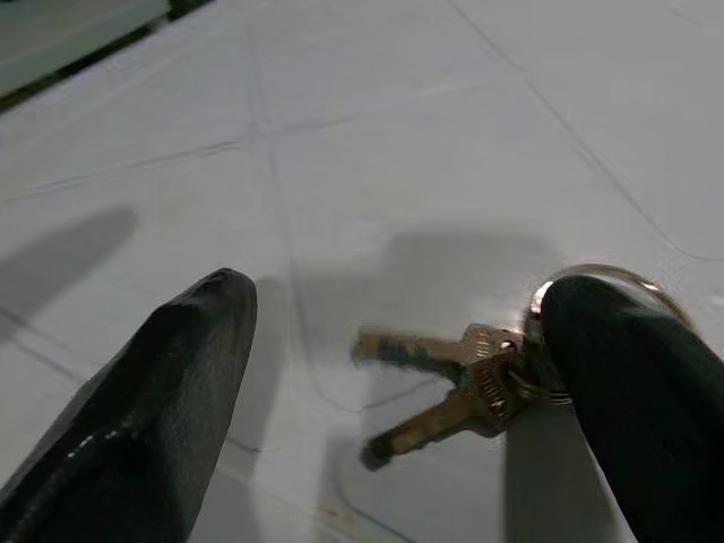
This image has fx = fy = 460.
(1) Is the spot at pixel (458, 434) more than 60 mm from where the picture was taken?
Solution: Yes.
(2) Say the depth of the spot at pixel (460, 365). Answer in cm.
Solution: The range from the camera to the spot at pixel (460, 365) is 10 cm.
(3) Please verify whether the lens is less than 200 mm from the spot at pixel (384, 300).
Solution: Yes.
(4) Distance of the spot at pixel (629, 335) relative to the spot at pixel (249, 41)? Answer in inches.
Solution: Between the spot at pixel (249, 41) and the spot at pixel (629, 335), the distance is 9 in.
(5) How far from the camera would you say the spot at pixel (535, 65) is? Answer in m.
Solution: Seen from the camera, the spot at pixel (535, 65) lies at a depth of 0.21 m.
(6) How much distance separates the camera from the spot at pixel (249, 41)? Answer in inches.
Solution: The spot at pixel (249, 41) is at a depth of 9 in.
